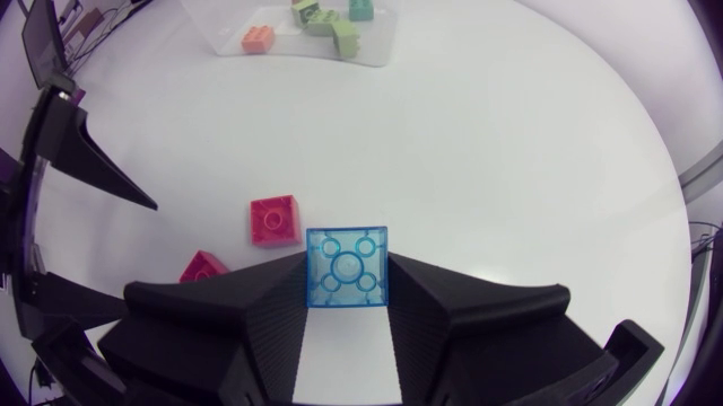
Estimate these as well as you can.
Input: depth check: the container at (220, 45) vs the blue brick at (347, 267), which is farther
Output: container
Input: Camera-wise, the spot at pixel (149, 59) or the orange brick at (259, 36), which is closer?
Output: orange brick at (259, 36)
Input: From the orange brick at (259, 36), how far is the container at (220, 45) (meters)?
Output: 0.074
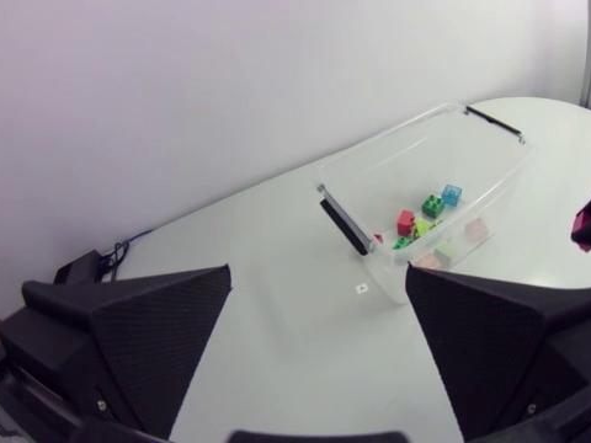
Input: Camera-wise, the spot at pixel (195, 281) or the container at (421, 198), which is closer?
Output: spot at pixel (195, 281)
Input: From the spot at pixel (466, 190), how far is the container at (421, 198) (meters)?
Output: 0.106
